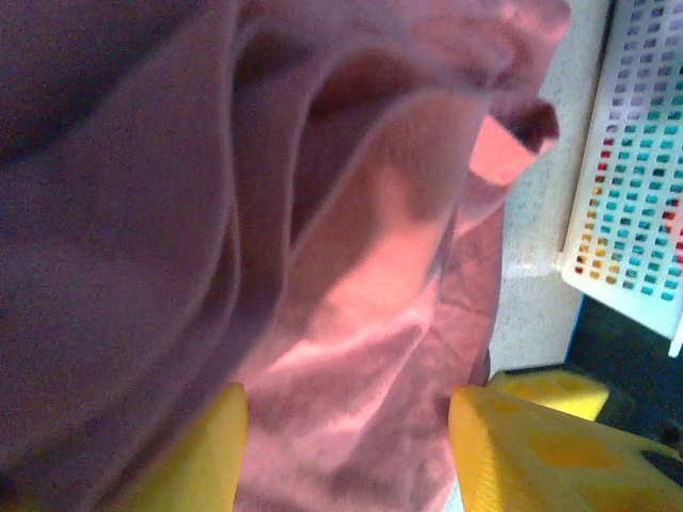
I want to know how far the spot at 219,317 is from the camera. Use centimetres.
9.0 cm
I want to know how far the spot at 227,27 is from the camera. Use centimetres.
8.2 cm
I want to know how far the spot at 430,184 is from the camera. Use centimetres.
11.8 cm
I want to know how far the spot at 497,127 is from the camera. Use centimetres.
13.6 cm
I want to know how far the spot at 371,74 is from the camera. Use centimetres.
10.4 cm
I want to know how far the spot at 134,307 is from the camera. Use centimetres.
7.8 cm
